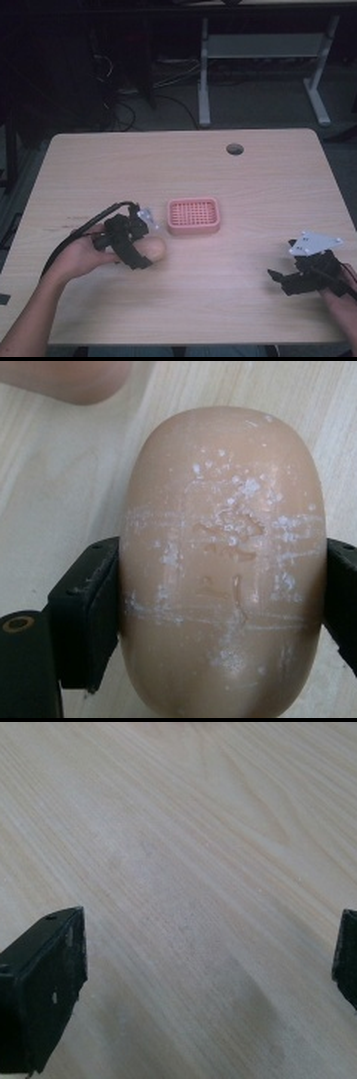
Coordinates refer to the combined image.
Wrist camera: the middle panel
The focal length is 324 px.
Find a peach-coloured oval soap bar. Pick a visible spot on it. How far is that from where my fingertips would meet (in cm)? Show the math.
Where the fingertips would meet: at (217, 561), depth ≈ 11.4 cm
Peach-coloured oval soap bar: at (225, 562), depth ≈ 7.3 cm
Ahead = object depth - fingertip depth = 7.3 - 11.4 = -4.1 cm
Right of the fingertips ≈ -0.2 cm
Down from the fingertips ≈ -0.2 cm
Distance = sqrt(ahead^2 + right^2 + down^2) = sqrt((-4.1)^2 + (-0.2)^2 + (-0.2)^2) = 4.1 cm
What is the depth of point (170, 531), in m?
0.075
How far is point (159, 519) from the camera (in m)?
0.076
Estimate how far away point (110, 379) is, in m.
0.122
